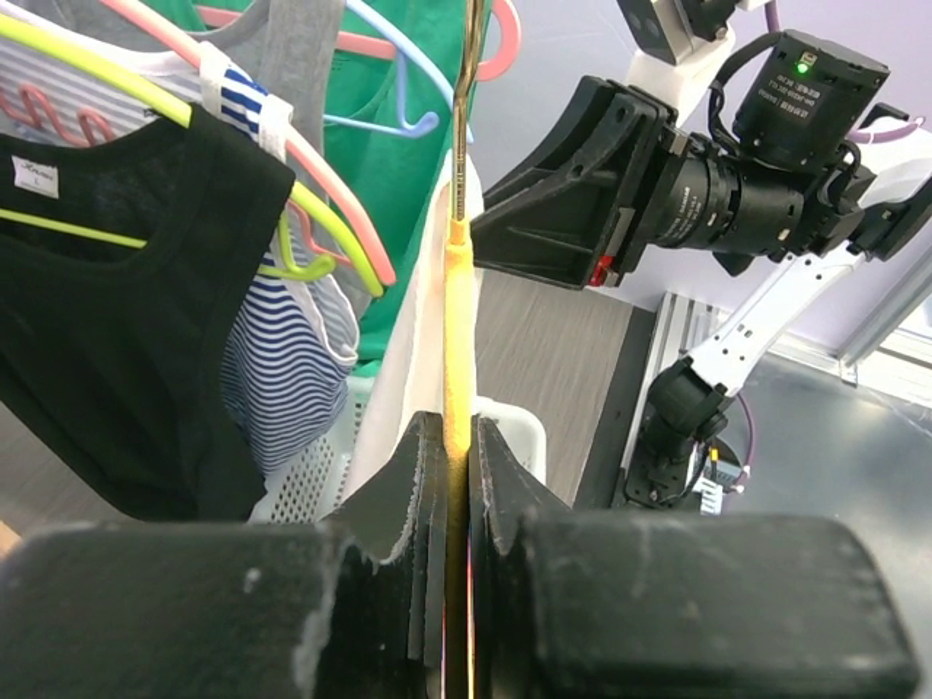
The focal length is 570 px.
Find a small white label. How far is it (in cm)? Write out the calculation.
Pixel: (37, 178)
Endpoints: (15, 172), (58, 183)
Apparent size = √((58 - 15)² + (183 - 172)²) = 44 px
Real size ≈ 2.2 cm
Distance from the camera = focal length · real size / apparent size = 570 · 2.2 / 44 = 28.5 cm
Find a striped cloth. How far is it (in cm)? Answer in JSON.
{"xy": [289, 357], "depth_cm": 40.5}
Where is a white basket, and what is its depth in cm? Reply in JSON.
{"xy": [306, 488], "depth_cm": 60.1}
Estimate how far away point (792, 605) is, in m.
0.031
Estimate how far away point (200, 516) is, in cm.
44.8
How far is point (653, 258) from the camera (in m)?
0.925
